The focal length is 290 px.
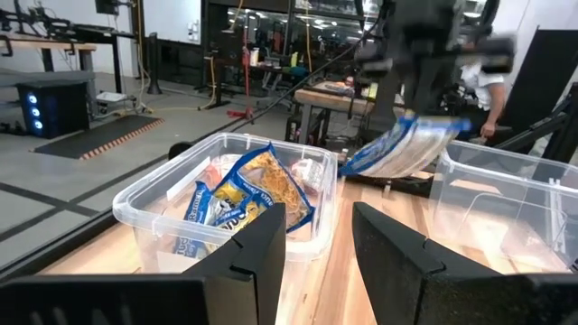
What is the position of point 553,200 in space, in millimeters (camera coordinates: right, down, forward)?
(420, 58, 465)

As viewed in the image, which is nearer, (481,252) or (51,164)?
(481,252)

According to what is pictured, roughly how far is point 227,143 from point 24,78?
368.5cm

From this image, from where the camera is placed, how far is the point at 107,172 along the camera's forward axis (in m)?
2.47

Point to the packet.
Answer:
(403,150)

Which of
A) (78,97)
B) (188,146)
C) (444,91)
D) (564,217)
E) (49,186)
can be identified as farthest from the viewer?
(78,97)

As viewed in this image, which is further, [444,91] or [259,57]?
[259,57]

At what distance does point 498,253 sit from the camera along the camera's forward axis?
20.97 inches

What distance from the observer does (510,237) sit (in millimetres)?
516

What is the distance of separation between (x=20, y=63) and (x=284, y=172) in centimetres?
452.0

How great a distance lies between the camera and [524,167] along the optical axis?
2.018 feet

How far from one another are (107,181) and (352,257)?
243.0 centimetres

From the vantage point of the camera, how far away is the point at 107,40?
144.74 inches

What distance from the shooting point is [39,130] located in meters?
2.97

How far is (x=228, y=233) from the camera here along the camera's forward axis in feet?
0.75

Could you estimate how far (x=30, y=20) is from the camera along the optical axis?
304.5 centimetres

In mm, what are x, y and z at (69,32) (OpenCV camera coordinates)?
(-2598, -1552, 3377)

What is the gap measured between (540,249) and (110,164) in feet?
9.72
